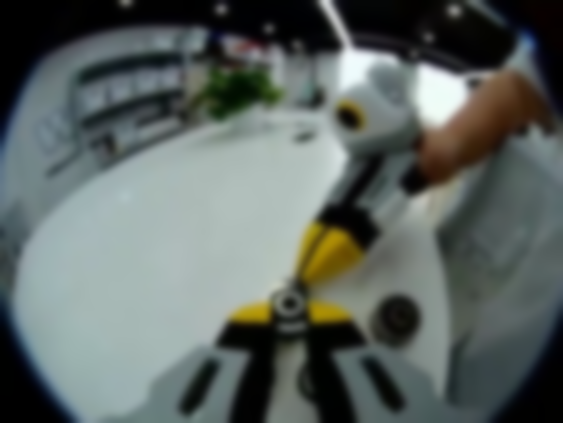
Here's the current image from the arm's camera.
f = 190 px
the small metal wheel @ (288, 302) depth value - 12.3 centimeters
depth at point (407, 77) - 300.1 centimeters
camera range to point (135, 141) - 150.4 centimeters
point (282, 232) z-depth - 21.4 centimeters
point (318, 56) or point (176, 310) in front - point (176, 310)
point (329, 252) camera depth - 12.2 centimeters
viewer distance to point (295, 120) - 98.9 centimeters
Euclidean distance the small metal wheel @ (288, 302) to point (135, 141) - 241.6 centimeters
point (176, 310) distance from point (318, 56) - 524.7 centimeters
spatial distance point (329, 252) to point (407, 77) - 552.3 centimeters
